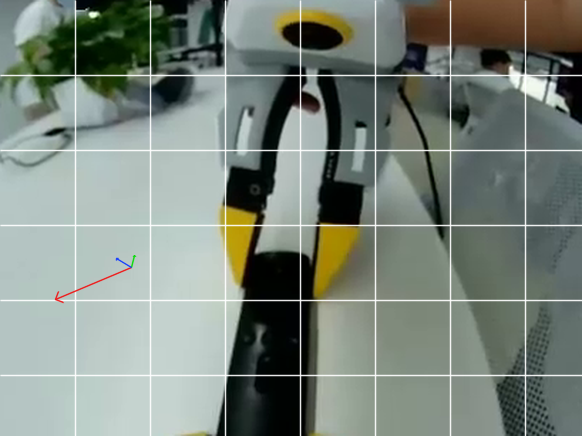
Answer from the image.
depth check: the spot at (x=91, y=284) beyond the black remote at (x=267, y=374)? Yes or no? Yes
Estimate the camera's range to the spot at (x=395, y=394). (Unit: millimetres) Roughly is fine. 126 mm
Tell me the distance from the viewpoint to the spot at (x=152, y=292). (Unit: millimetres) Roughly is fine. 173 mm
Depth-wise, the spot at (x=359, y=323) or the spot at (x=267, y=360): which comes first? The spot at (x=267, y=360)
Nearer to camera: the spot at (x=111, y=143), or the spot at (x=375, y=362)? The spot at (x=375, y=362)
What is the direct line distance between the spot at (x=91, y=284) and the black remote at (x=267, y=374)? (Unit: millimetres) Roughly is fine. 145 mm
